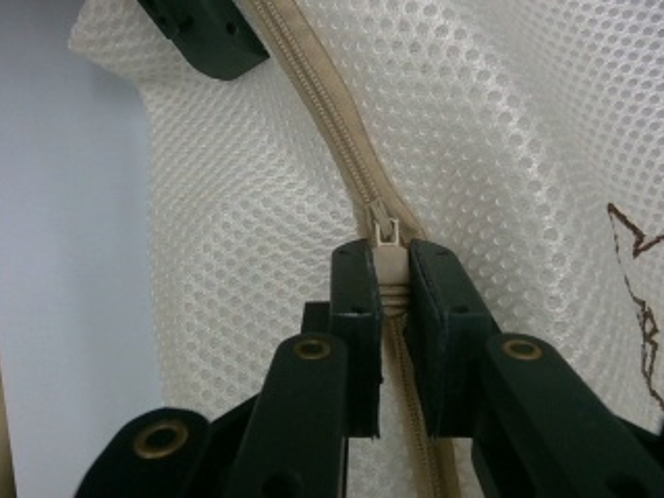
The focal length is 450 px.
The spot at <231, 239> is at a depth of 11.3 cm.
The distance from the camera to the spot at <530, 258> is 9.7 cm.
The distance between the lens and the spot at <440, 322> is 7.1 cm.
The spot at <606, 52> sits 15.0 cm from the camera.
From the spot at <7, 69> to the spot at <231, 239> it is 12.8 cm.
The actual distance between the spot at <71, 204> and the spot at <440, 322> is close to 14.1 cm.
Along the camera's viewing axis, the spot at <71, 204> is 15.9 cm out.
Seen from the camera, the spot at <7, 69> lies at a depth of 17.0 cm.
